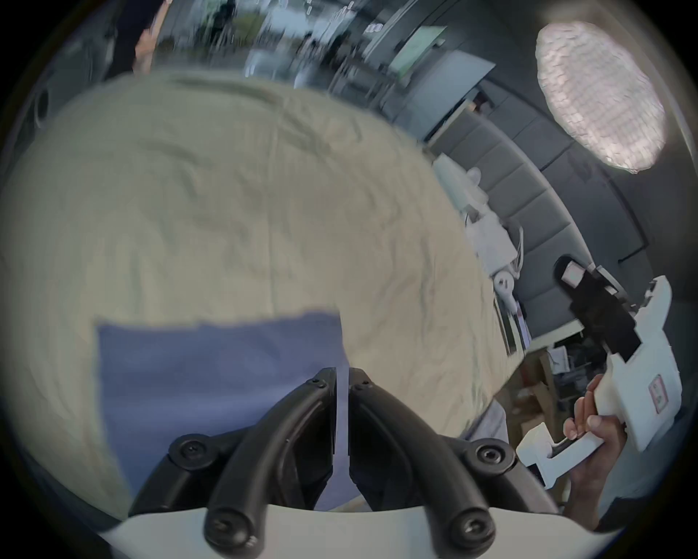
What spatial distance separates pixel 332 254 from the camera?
0.27 metres

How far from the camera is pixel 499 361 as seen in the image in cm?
37.0

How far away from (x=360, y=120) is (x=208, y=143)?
61.4cm

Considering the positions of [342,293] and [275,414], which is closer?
[275,414]

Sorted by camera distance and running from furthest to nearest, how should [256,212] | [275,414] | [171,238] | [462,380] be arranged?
[462,380]
[256,212]
[171,238]
[275,414]

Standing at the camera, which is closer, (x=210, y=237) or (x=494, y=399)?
(x=210, y=237)

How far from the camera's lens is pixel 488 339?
1.246 ft

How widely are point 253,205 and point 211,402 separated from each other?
225 millimetres

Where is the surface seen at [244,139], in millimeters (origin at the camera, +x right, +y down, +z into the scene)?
(-185, -250, 280)

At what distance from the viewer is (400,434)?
54 millimetres

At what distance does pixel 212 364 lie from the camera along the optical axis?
14.4 centimetres

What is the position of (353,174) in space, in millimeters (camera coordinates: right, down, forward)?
(9, -217, 388)

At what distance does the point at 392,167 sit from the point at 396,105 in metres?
3.65

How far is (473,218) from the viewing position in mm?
636

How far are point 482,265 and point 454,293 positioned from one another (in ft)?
0.87

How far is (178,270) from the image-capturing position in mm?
158

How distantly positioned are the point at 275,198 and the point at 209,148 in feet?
0.51

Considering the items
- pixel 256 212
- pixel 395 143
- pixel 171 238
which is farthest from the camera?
pixel 395 143

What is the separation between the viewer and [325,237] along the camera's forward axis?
27.2 centimetres

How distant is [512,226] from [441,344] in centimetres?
59.4

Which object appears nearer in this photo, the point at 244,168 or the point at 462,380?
the point at 244,168

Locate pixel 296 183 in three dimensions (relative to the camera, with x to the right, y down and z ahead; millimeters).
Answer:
(-81, -151, 292)

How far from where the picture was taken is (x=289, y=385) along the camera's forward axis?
6.78 inches
